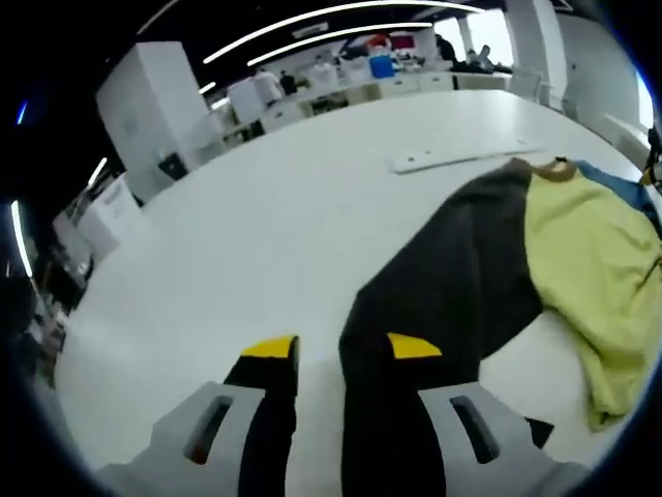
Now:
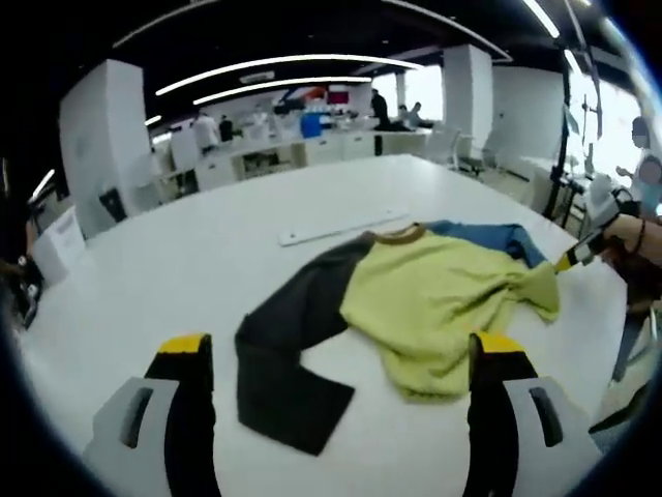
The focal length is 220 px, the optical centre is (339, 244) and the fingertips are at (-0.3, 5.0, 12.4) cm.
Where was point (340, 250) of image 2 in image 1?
[493, 179]
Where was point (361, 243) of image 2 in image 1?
[516, 173]
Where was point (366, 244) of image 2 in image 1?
[523, 175]
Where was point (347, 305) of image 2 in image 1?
[532, 263]
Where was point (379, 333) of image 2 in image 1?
[581, 319]
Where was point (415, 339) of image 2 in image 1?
[620, 331]
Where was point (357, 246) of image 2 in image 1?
[512, 177]
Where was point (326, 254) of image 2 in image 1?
[476, 183]
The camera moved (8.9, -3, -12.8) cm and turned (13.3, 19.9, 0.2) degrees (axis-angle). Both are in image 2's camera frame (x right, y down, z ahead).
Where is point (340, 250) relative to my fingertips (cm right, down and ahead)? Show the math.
Match in image 1: (493, 179)
Lens distortion: too large to triangulate
Estimated depth ≈ 37.8 cm
Right of the camera ≈ 0.3 cm
Down from the camera ≈ 0.9 cm
From the fingertips = (right, down, depth) − fingertips = (0.3, 0.9, 37.8) − (-0.3, 5.0, 12.4) = (0.6, -4.1, 25.4) cm
Between the fingers? no
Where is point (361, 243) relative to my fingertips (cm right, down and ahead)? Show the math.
Match in image 1: (516, 173)
Lens distortion: too large to triangulate
Estimated depth ≈ 38.4 cm
Right of the camera = (x − centre x) × depth ÷ focal length = (361 − 339) × 38.4 ÷ 220 = 3.8 cm
Down from the camera = (y − centre y) × depth ÷ focal length = (243 − 244) × 38.4 ÷ 220 = -0.2 cm
From the fingertips = (right, down, depth) − fingertips = (3.8, -0.2, 38.4) − (-0.3, 5.0, 12.4) = (4.1, -5.2, 26.0) cm
Between the fingers? no
